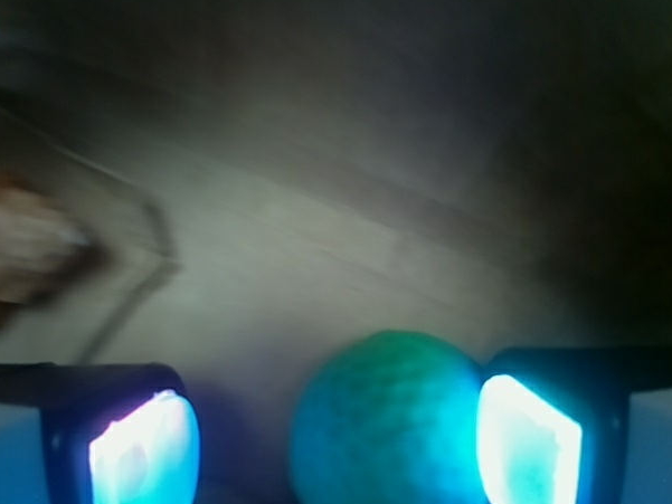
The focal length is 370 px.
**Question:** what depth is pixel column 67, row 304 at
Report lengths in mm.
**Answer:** 82 millimeters.

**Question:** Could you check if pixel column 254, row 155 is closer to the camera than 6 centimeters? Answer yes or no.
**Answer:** No.

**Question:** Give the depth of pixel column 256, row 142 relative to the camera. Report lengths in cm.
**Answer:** 9.0 centimeters.

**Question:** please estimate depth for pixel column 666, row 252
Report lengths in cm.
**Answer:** 9.3 centimeters.

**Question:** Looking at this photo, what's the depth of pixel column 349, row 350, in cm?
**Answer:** 8.9 centimeters.

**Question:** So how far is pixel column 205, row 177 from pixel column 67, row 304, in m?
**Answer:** 0.045 meters.

